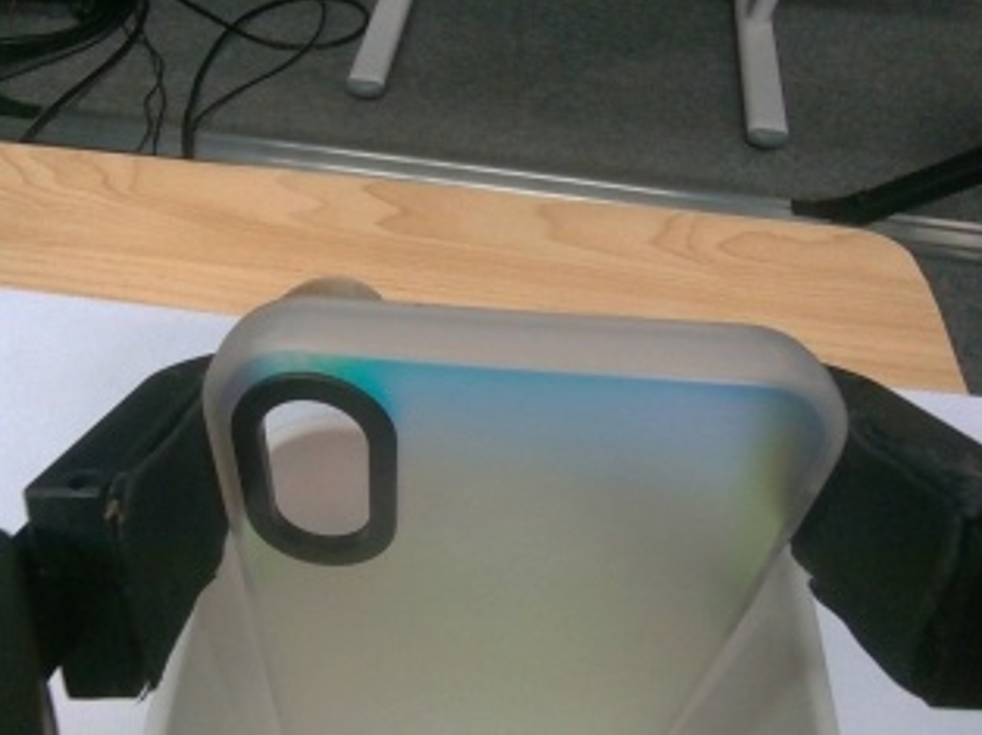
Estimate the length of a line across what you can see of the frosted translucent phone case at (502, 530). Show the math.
True size ≈ 6.5 cm
Opposite edges: (229, 512), (778, 549)
Size in pixels = √((778 - 229)² + (549 - 512)²) = 550 px
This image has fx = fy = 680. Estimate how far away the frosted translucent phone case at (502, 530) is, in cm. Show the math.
Distance from the camera = focal length · true size / size in pixels = 680 · 6.5 / 550 = 8.0 cm
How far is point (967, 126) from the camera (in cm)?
129.8
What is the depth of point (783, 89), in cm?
134.0
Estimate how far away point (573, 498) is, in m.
0.08
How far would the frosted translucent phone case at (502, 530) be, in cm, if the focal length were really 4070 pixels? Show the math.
Distance from the camera = focal length · true size / size in pixels = 4070 · 6.5 / 550 = 48.1 cm
